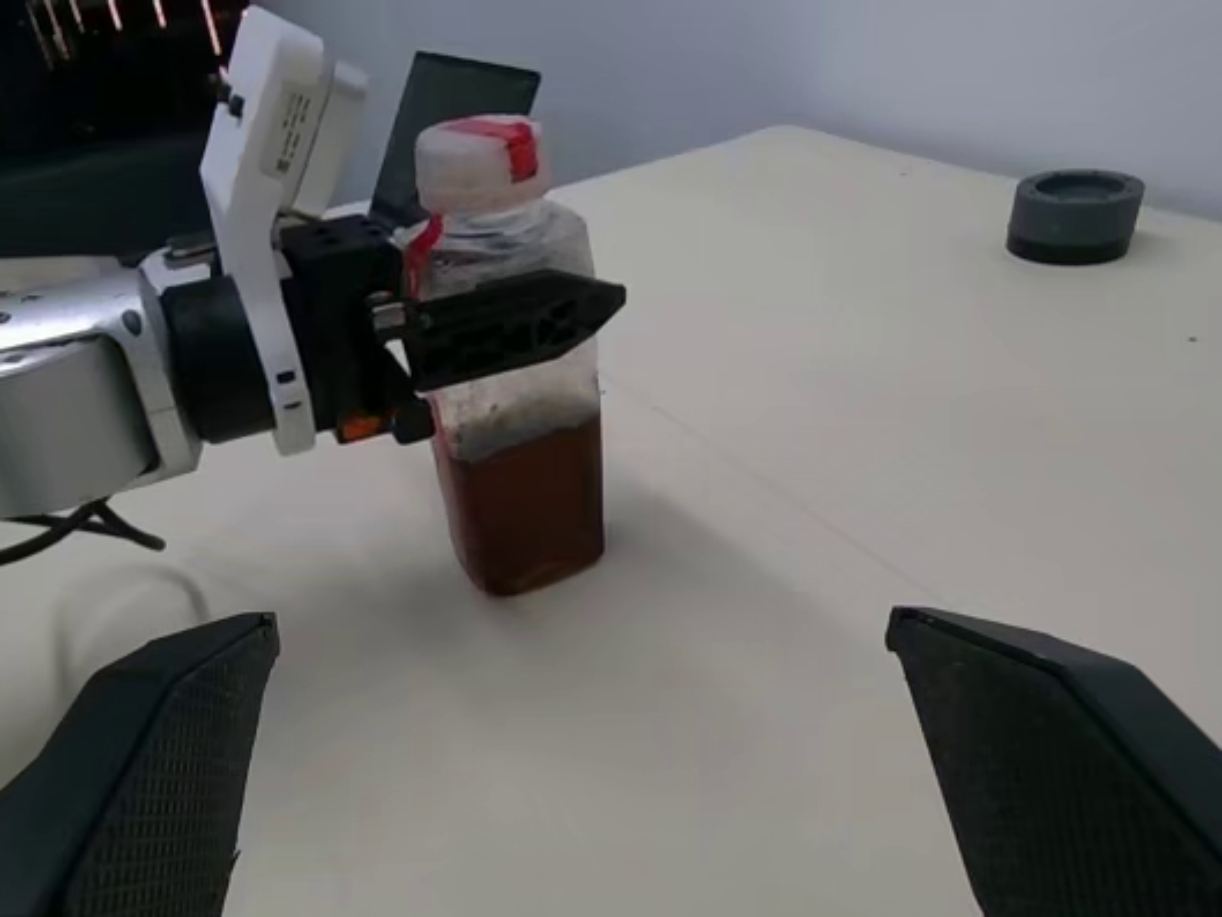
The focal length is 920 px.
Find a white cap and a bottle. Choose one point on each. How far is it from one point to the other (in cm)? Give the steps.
White cap: at (483, 162), depth ~ 25.0 cm
Bottle: at (518, 440), depth ~ 30.0 cm
Gap in the image plane ~ 7.1 cm
Depth gap = 30.0 - 25.0 = 5.0 cm
Straight-line distance = sqrt(gap in the image plane**2 + depth gap**2) = sqrt(7.1**2 + 5.0**2) = 8.7 cm
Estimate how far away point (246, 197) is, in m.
0.24
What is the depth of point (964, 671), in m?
0.09
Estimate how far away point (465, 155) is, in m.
0.25
